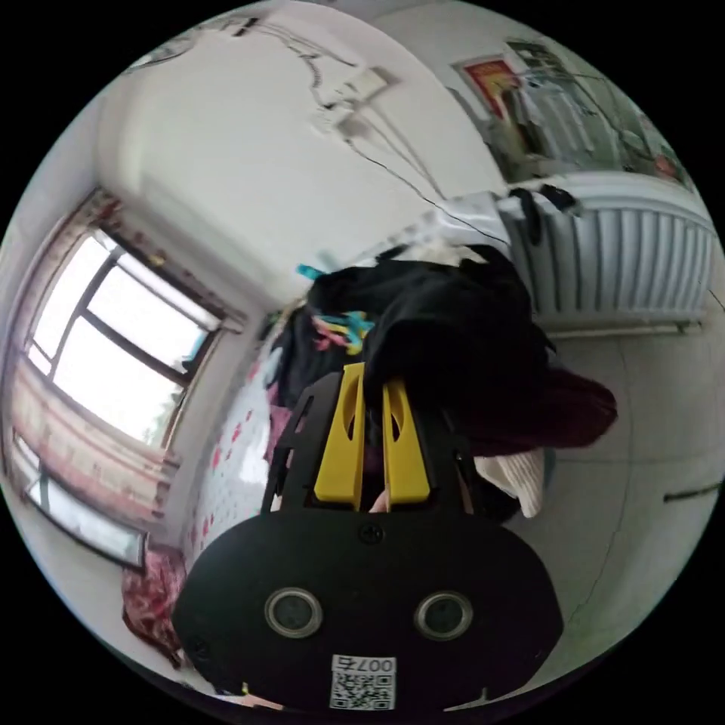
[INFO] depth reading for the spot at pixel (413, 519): 47 millimetres
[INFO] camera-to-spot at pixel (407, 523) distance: 46 millimetres
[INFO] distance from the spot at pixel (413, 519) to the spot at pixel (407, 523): 2 millimetres
